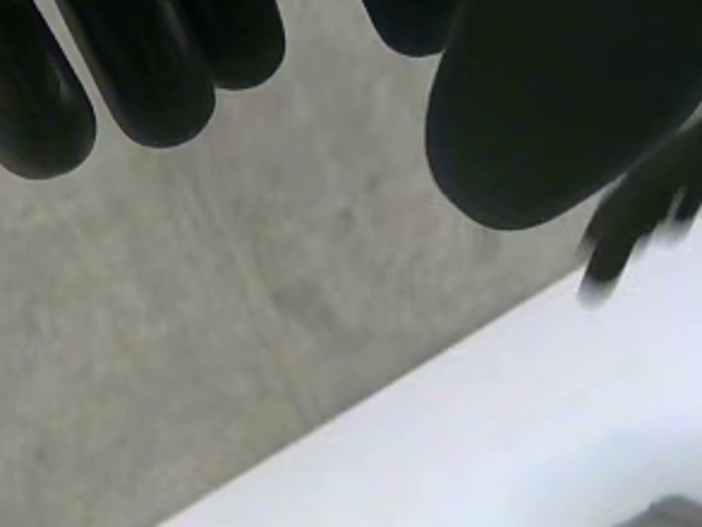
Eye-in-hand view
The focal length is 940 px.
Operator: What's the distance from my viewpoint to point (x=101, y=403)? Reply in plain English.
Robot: It's roughly 0.747 m from the lens.
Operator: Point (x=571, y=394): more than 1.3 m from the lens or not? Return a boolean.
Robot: False
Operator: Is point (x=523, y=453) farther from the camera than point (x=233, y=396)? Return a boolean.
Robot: False
